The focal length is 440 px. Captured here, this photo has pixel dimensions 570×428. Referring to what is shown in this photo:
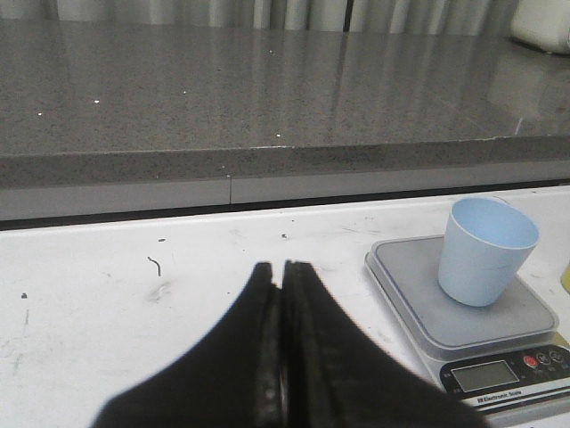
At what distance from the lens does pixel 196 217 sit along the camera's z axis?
56.5cm

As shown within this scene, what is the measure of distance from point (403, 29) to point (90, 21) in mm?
777

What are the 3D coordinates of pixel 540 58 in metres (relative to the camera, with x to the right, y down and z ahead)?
(0.610, -0.325, 1.056)

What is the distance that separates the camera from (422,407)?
0.060m

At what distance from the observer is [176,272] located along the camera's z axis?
476 millimetres

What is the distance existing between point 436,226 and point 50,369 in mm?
469

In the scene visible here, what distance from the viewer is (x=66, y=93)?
0.628m

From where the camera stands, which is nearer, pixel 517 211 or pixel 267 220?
pixel 517 211

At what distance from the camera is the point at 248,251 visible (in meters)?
0.515

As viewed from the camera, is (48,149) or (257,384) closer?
(257,384)

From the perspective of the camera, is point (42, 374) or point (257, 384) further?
point (42, 374)

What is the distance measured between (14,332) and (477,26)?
1.279 meters

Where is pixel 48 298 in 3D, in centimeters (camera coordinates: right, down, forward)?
(-23.2, 10.2, 43.1)

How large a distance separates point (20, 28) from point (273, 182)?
68.8cm

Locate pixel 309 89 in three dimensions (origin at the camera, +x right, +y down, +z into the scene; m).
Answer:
(0.040, -0.174, 0.729)

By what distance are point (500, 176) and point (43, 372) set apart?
2.108 feet

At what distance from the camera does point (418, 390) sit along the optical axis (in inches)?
2.56

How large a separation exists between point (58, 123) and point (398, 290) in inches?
17.55

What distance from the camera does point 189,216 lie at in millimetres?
566

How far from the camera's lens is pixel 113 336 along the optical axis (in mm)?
400

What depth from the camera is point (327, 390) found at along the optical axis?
67mm

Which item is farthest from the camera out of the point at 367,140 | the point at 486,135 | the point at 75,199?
the point at 486,135

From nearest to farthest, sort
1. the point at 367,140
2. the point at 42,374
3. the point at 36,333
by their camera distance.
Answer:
the point at 42,374 → the point at 36,333 → the point at 367,140
